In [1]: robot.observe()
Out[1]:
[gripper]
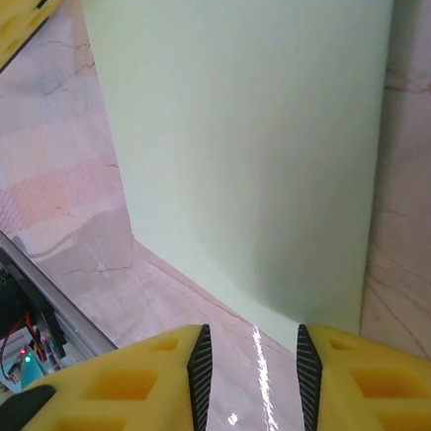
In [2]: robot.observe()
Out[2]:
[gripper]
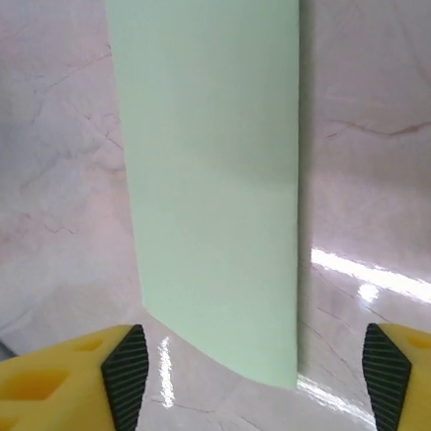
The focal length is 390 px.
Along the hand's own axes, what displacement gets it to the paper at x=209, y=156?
Left by 1.7 centimeters; up by 2.0 centimeters; forward by 7.5 centimeters
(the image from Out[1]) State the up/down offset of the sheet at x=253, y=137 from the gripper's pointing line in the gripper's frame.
Up by 4.8 centimeters
